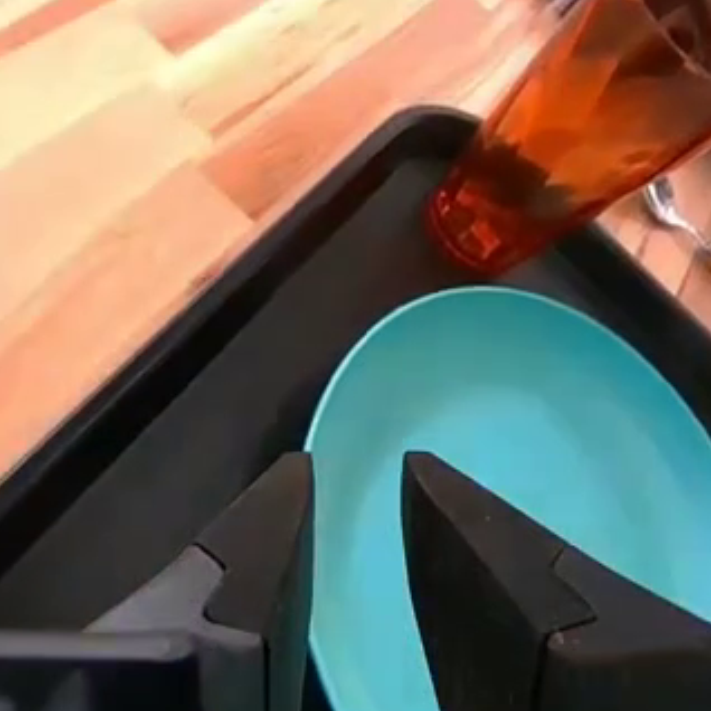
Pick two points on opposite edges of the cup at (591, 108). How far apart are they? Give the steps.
True size ≈ 7.5 cm
Opposite edges: (548, 41), (640, 186)
Size in pixels = sqrt((640 - 548)^2 + (186 - 41)^2) = 172 px
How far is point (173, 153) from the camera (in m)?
0.35
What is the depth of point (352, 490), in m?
0.31
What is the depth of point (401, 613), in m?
0.30
